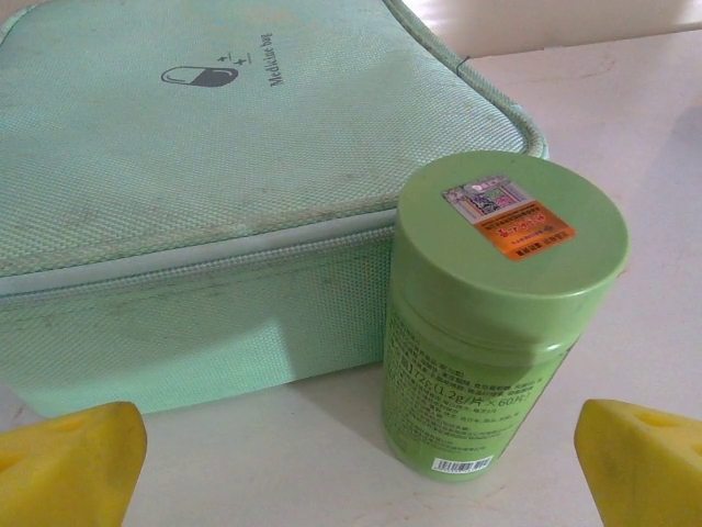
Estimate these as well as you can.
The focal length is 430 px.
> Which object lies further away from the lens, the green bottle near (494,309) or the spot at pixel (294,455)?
That would be the spot at pixel (294,455).
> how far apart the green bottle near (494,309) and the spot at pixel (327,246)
I'd say 5.5 cm.
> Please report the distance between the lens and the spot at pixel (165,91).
Maybe 16.9 cm.
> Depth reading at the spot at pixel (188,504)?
The depth is 15.0 cm.
